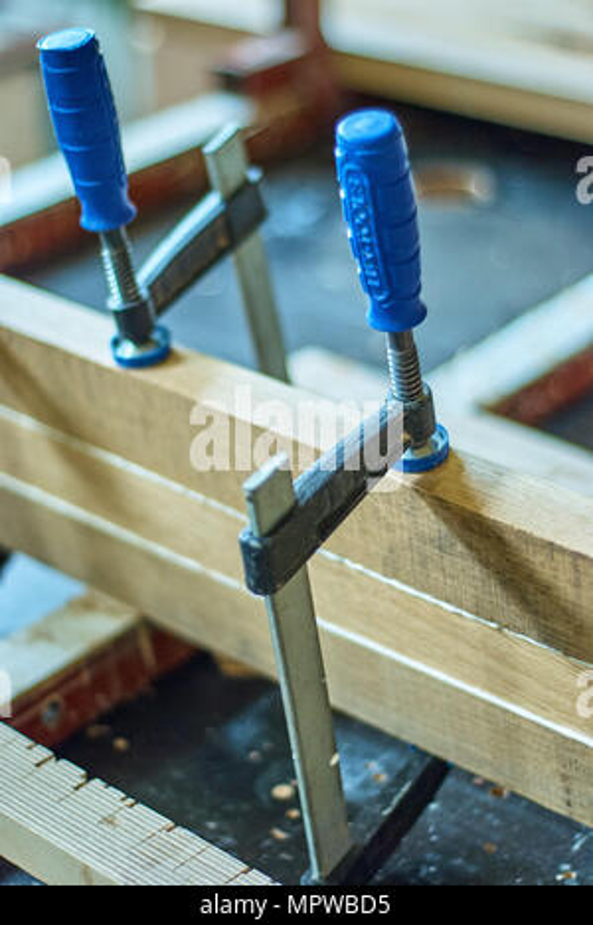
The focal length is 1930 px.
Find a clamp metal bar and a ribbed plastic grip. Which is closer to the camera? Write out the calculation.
Clamp metal bar: at (303, 684), depth ≈ 95.4 cm
Ribbed plastic grip: at (382, 216), depth ≈ 86.3 cm
Depths: 86.3 < 95.4
Closer to the camera: ribbed plastic grip
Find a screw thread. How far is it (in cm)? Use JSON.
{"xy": [119, 269], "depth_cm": 107.0}
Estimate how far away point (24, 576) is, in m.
1.387
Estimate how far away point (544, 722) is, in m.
0.989
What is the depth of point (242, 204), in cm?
116.0
